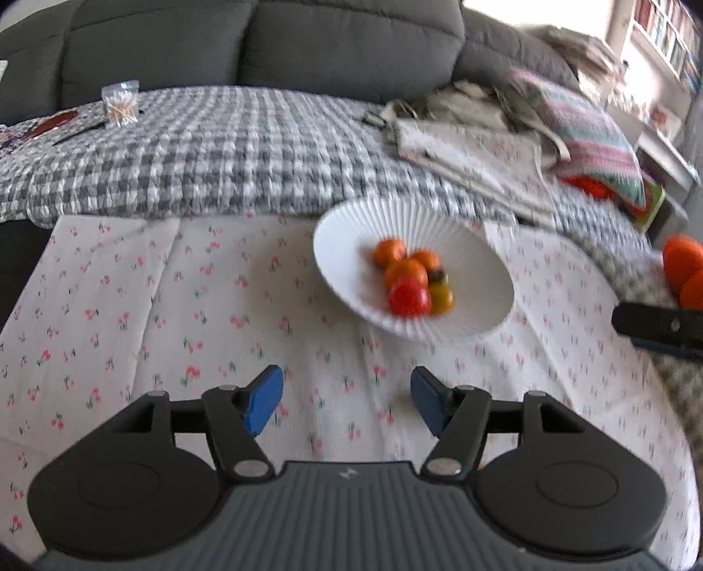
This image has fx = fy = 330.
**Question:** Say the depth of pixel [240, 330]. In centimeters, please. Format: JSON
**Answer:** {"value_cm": 26.7}

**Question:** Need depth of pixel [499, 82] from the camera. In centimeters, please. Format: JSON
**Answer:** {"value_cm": 75.0}

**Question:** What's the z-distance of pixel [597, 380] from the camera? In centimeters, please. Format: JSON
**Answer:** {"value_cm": 28.8}

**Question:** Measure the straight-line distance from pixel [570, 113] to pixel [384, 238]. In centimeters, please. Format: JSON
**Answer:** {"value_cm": 61.8}

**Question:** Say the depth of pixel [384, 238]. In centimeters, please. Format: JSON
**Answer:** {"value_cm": 36.7}

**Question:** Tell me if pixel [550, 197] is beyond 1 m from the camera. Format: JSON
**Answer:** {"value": false}

